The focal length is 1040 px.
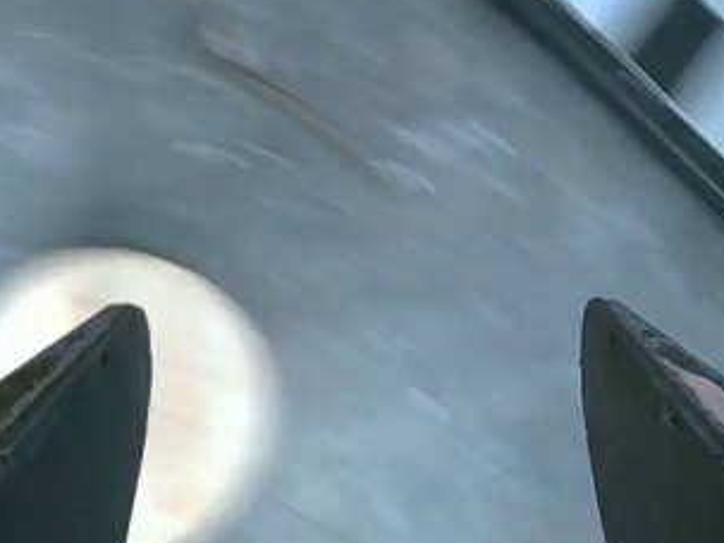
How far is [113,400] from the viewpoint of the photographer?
12.8cm

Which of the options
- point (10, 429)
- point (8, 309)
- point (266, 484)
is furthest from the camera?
point (266, 484)

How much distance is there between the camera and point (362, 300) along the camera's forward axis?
32.6cm

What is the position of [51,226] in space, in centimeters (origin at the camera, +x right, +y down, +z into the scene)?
(-8.9, -1.3, 29.8)

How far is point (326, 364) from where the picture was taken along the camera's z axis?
32.3cm

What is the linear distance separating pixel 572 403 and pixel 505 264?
53 mm

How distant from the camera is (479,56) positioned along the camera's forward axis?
33.6 centimetres

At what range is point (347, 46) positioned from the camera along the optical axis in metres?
0.323

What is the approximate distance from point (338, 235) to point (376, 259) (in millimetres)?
15

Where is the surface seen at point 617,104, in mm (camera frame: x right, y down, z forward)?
(84, -55, 333)

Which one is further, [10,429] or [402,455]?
[402,455]

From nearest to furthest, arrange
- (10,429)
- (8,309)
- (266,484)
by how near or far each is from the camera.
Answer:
(10,429)
(8,309)
(266,484)

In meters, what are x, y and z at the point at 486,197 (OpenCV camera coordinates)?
(0.041, -0.025, 0.338)

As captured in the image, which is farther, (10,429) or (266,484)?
(266,484)

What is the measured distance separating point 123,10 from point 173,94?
29 millimetres

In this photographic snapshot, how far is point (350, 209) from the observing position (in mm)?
324

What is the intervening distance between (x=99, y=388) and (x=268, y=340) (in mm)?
197

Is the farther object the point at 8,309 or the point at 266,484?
the point at 266,484

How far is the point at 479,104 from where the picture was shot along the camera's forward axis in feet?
1.104

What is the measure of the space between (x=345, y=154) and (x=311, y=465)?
0.097m

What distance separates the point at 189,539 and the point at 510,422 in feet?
0.358

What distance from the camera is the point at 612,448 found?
0.128 metres

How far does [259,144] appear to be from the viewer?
0.315m
